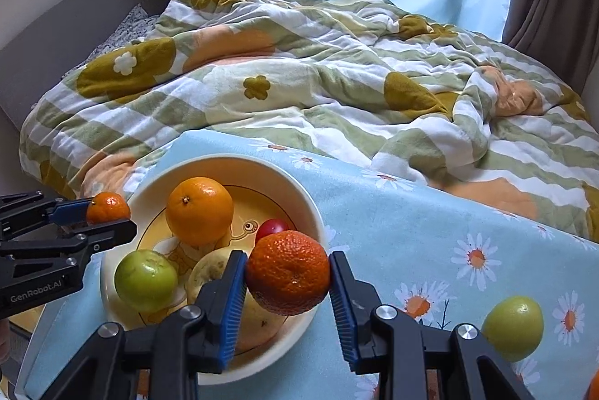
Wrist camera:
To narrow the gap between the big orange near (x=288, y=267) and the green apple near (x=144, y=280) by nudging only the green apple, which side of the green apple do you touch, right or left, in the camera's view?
Left.
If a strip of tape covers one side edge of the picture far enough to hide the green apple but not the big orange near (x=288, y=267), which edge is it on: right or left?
Left.
